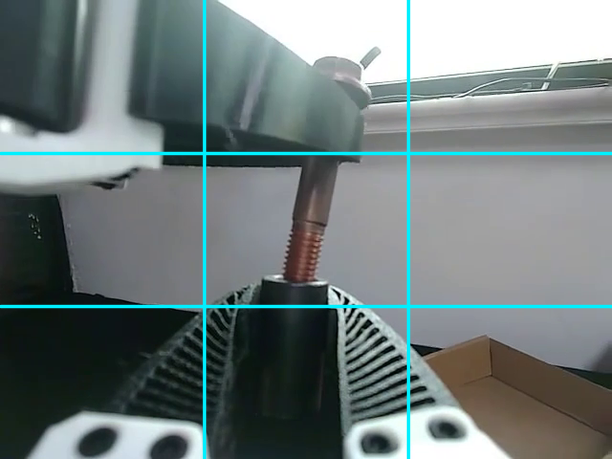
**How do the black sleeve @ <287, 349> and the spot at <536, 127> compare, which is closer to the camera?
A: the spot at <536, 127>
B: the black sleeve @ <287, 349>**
B

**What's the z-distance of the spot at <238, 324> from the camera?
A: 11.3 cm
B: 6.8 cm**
A

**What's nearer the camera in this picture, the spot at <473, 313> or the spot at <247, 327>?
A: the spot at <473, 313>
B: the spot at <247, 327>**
B

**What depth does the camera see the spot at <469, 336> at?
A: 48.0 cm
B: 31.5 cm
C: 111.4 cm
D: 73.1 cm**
A

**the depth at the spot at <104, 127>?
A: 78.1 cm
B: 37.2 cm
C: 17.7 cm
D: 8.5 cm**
D

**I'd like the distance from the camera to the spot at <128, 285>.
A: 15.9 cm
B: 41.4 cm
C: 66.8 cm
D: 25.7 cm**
C

